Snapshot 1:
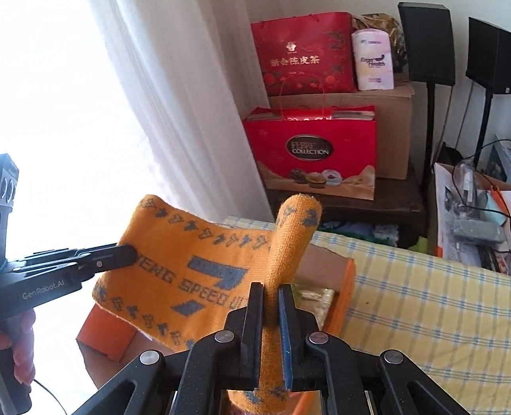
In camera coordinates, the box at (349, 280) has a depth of 19.5 centimeters.
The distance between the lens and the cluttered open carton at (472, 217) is 39.3 centimeters.
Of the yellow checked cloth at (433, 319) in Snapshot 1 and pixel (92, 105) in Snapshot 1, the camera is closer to the yellow checked cloth at (433, 319) in Snapshot 1.
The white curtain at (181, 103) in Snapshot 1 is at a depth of 39.0 centimeters.
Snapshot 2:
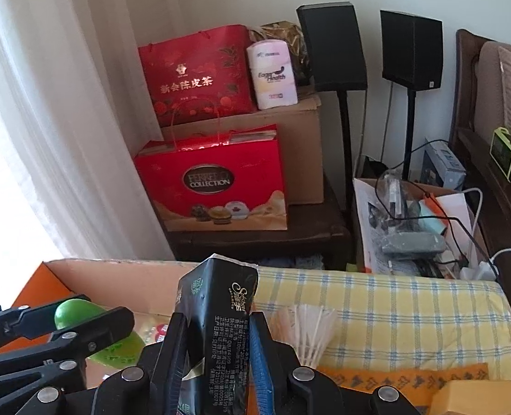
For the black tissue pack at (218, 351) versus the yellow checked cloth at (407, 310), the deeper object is the yellow checked cloth.
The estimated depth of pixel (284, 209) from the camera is 64.6 centimeters.
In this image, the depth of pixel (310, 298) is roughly 31.4 centimeters.
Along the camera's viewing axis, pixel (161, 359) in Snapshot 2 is 7.7 centimeters out.
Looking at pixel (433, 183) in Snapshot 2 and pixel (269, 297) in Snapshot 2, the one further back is pixel (433, 183) in Snapshot 2.
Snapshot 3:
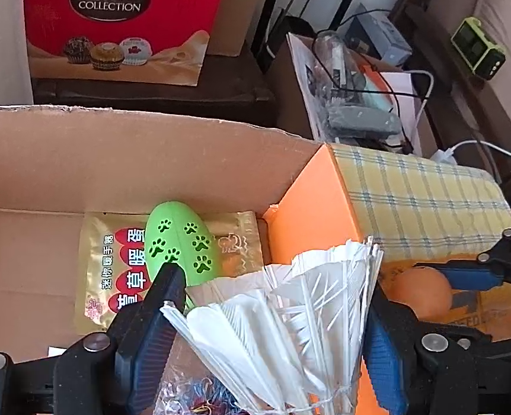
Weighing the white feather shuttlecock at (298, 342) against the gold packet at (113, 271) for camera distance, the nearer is the white feather shuttlecock.
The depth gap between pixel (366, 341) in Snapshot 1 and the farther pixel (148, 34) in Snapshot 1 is 6.6 centimeters.
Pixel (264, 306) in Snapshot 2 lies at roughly 31.4 centimeters from the camera.
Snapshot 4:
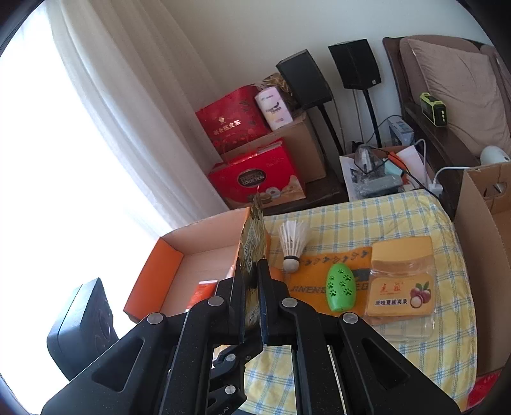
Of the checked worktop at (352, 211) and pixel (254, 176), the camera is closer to the checked worktop at (352, 211).
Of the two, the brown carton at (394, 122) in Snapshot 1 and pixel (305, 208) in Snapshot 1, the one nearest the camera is pixel (305, 208) in Snapshot 1.
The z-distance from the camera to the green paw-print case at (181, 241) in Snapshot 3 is 20.7 centimeters.
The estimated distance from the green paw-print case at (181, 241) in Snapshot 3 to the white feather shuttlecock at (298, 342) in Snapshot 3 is 13.5 centimeters.
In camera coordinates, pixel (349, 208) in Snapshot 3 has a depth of 18.3 centimeters.
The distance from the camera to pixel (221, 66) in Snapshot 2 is 54.3 centimeters.
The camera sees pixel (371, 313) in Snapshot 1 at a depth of 24.4 centimeters.
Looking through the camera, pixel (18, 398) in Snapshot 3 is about 6.1 centimeters away.
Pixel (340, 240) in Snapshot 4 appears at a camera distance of 32.3 centimeters.
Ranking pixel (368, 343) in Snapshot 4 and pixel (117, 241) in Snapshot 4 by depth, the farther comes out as pixel (117, 241) in Snapshot 4.
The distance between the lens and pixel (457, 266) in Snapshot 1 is 23.5 centimeters.
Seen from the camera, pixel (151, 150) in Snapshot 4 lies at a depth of 52.0 centimeters.
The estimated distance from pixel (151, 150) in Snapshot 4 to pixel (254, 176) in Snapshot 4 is 37.9 centimeters.
